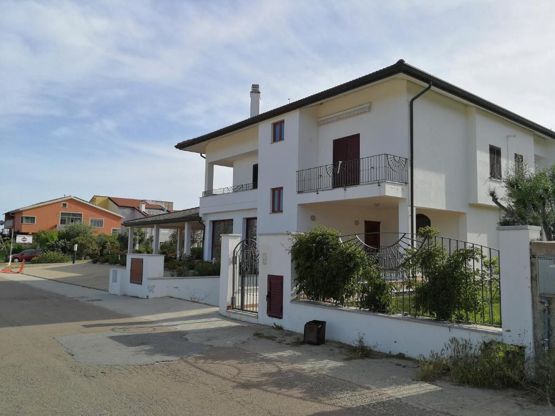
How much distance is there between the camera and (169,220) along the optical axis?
26.7 metres

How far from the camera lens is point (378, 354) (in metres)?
7.14

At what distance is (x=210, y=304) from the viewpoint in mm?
15398

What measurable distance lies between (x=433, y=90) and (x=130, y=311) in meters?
12.4

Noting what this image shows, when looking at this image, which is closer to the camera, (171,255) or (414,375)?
(414,375)

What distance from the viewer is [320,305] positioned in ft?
28.1

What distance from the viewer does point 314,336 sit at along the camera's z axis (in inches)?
310

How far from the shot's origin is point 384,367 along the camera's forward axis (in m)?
6.42

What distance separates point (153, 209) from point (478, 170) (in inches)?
2379

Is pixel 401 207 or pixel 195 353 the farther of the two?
pixel 401 207

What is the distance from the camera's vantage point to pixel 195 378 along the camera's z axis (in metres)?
5.91

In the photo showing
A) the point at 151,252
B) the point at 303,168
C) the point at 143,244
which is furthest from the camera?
the point at 143,244

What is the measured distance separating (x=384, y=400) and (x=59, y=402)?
3.71m

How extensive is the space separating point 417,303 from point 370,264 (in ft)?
4.57

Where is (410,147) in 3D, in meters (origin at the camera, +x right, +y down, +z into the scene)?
(4.50, -2.04, 14.59)

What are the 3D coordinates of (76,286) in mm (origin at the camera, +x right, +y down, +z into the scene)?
(-9327, 3638, 20047)

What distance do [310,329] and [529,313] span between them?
3.71 m

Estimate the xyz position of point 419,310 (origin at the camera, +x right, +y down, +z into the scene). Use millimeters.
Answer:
(2288, 1652, 6941)

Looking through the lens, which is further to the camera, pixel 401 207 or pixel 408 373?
pixel 401 207

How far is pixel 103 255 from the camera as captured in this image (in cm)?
3853

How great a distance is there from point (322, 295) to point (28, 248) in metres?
49.8

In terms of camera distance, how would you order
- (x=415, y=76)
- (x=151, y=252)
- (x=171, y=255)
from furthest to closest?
(x=151, y=252) > (x=171, y=255) > (x=415, y=76)

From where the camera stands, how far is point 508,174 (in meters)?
16.4
